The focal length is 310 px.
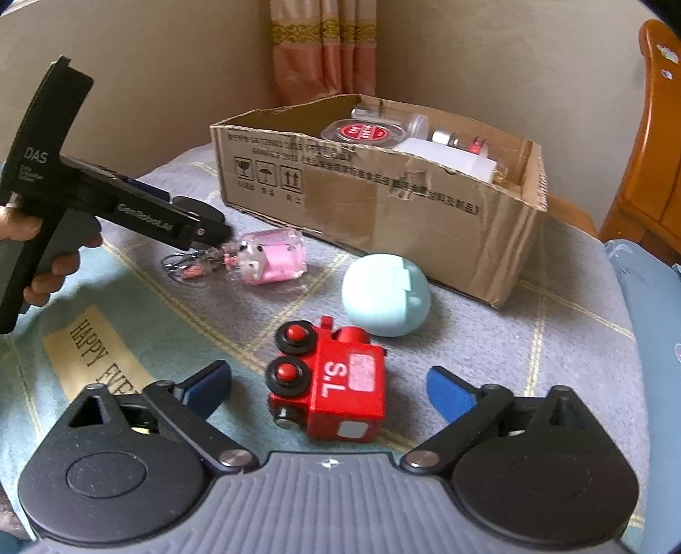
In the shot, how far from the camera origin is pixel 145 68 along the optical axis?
0.411 m

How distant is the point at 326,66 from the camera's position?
0.578m

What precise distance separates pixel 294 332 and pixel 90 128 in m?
0.574

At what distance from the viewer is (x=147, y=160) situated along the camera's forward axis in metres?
0.526

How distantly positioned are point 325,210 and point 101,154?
0.511 m

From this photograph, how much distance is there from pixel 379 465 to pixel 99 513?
0.176 ft

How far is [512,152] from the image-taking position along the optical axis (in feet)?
1.022

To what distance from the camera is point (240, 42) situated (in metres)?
0.537

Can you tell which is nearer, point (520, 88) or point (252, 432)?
point (252, 432)

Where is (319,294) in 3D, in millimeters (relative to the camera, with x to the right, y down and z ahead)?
(-6, 1, 198)

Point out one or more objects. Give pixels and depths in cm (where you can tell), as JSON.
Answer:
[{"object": "pink clear keychain case", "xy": [273, 256]}, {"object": "pale blue-white rounded case", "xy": [387, 294], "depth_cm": 16.8}, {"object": "red toy train", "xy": [332, 384], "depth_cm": 11.3}, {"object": "cardboard box", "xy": [383, 192], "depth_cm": 18.3}]

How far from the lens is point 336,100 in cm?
34.5

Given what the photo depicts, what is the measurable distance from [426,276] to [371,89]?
27.24 inches

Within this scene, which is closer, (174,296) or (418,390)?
(418,390)

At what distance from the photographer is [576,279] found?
0.720 ft

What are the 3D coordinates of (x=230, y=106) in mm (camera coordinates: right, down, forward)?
(-231, -432, 623)

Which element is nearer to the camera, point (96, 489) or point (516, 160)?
point (96, 489)

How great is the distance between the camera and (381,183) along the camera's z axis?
7.09 inches
